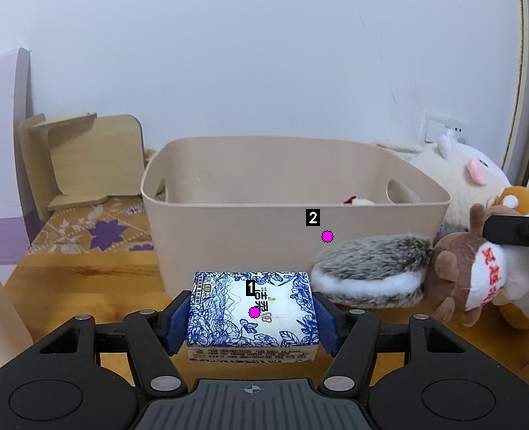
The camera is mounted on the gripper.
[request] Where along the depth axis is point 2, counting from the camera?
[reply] 22.5 cm.
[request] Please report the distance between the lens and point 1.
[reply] 12.1 cm.
